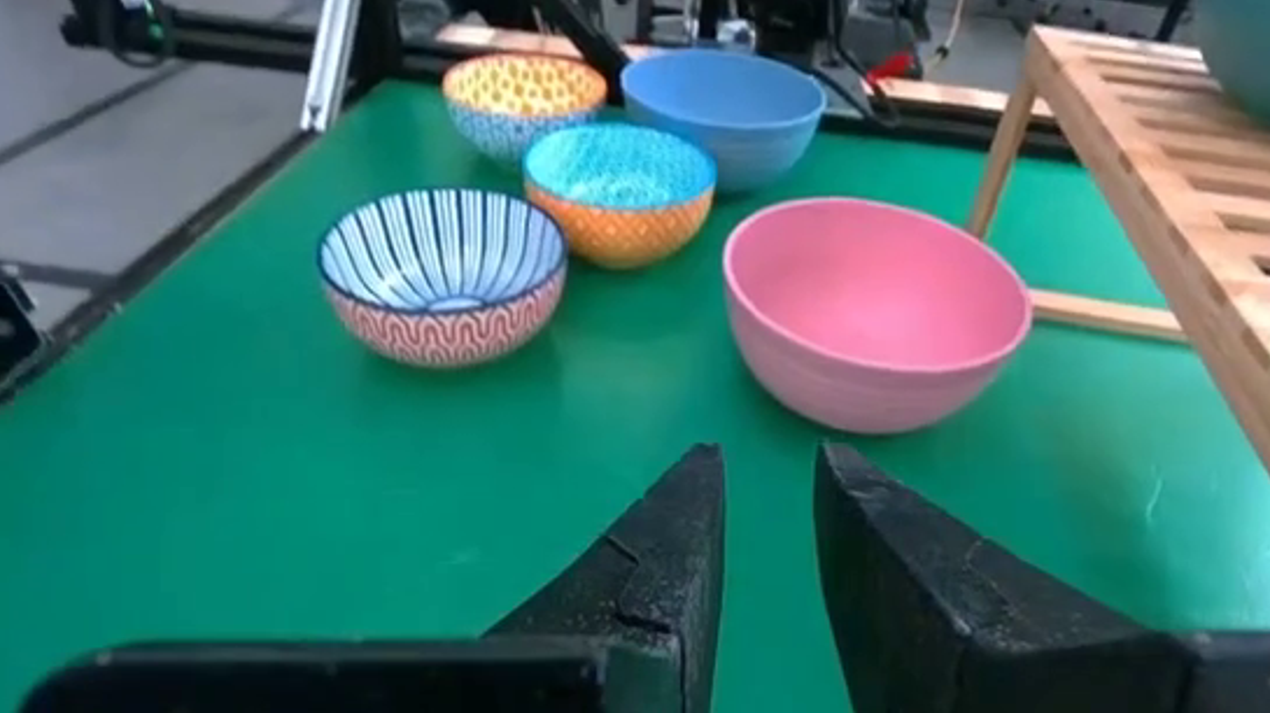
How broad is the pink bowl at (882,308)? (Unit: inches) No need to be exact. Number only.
6

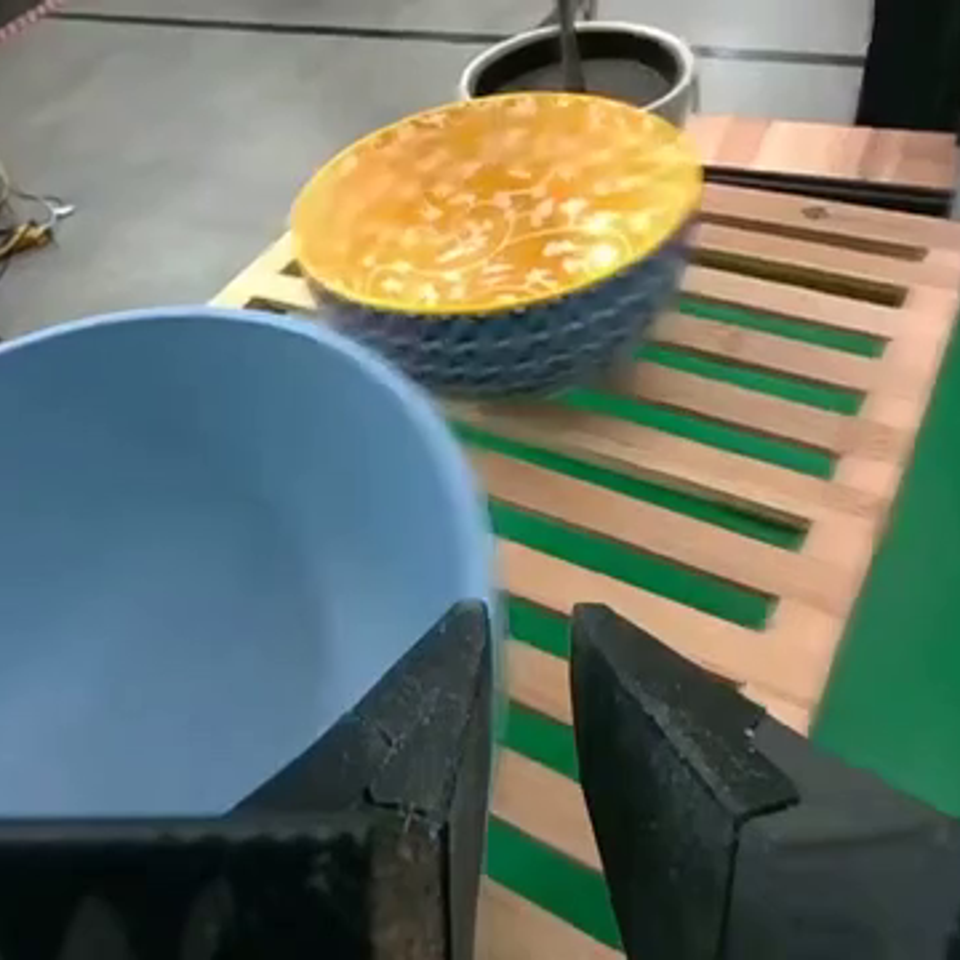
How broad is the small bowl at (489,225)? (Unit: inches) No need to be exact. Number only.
4

